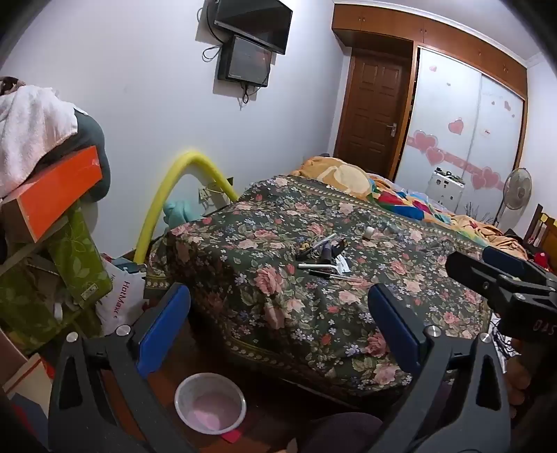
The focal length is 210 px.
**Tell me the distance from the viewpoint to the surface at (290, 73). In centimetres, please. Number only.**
152.2

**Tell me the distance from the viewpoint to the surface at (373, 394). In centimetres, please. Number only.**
30.8

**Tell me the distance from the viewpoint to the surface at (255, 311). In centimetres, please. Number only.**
40.3

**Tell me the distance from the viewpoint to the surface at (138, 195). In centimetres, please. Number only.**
89.8

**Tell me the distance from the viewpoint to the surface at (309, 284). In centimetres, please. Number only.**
44.6

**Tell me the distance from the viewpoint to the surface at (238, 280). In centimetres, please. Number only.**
41.0

